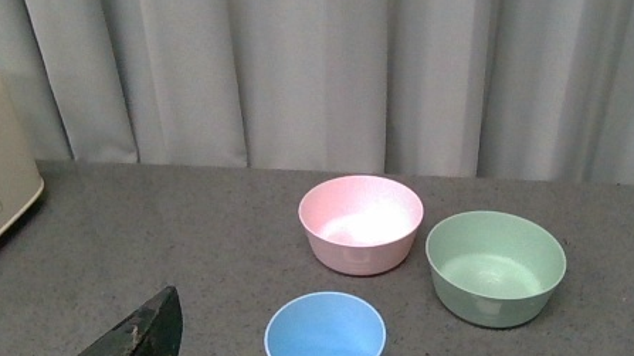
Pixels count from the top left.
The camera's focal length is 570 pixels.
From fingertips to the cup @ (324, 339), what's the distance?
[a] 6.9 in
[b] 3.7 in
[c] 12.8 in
[c]
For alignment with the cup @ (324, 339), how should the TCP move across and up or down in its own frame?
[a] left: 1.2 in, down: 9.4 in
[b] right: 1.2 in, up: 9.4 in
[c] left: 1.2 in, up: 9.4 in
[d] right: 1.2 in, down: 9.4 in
[a]
